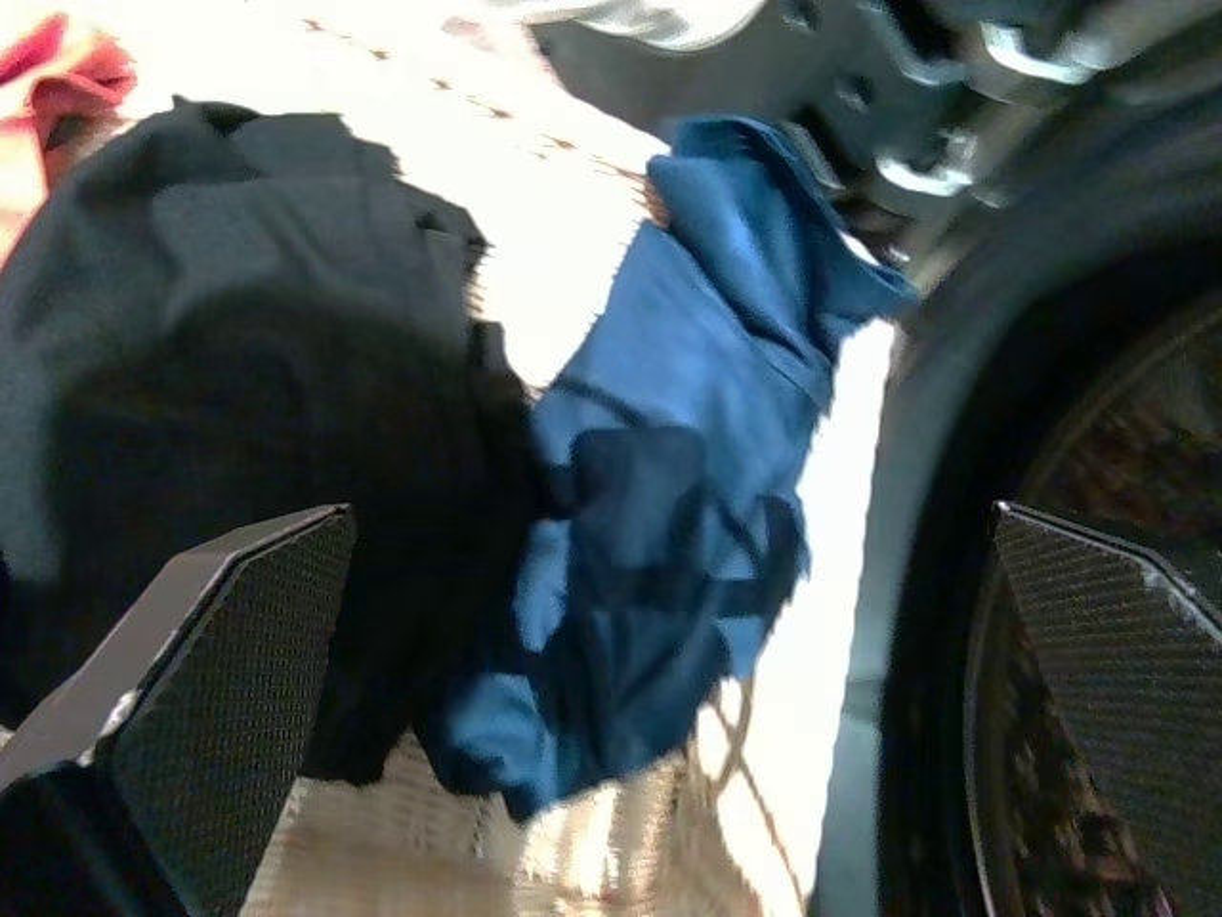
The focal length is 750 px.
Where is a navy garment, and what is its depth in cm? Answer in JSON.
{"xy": [669, 533], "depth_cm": 25.9}
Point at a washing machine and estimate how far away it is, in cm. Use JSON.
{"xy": [1068, 631], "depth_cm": 9.1}
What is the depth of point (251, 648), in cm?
8.2
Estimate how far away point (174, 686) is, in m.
0.068
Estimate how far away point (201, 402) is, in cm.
23.7
